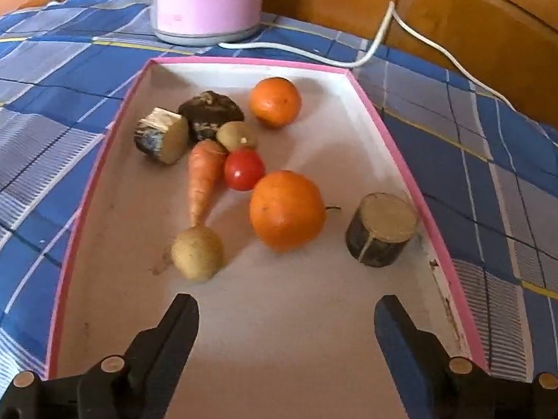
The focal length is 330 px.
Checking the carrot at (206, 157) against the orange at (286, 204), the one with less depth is the orange.
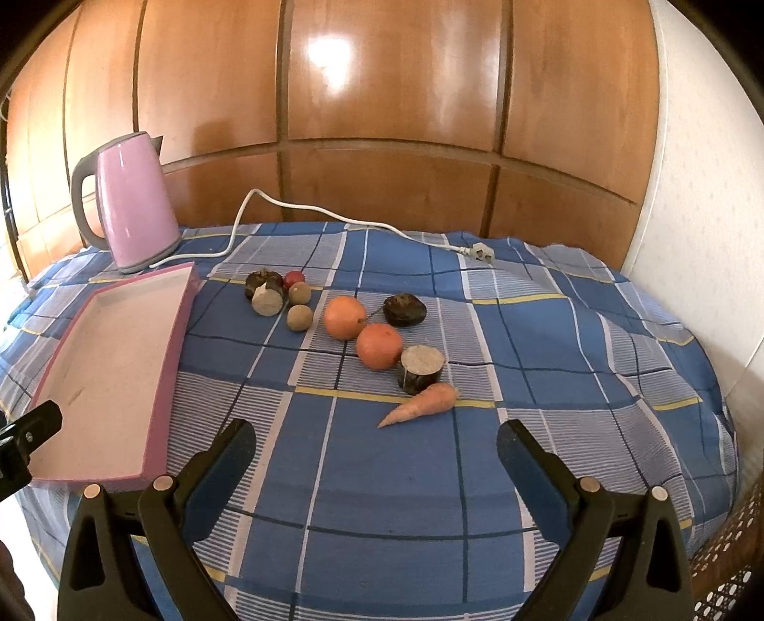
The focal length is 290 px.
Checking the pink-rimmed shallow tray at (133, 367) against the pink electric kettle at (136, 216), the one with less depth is the pink-rimmed shallow tray.
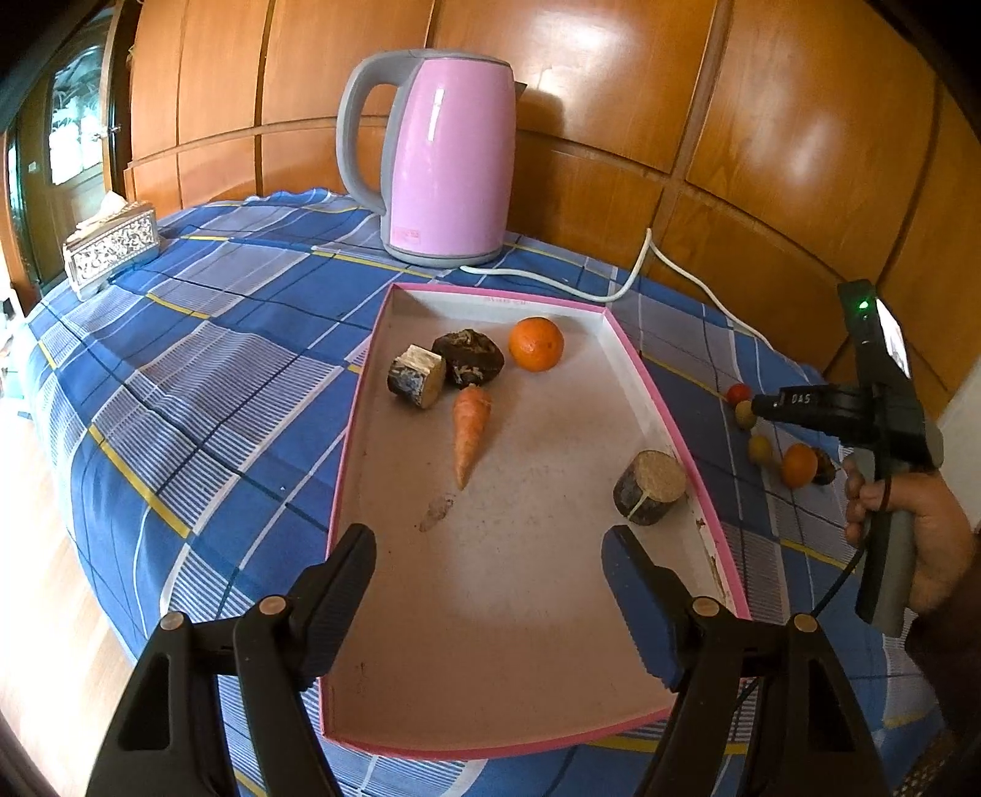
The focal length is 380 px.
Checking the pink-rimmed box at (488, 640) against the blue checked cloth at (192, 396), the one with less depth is the pink-rimmed box.
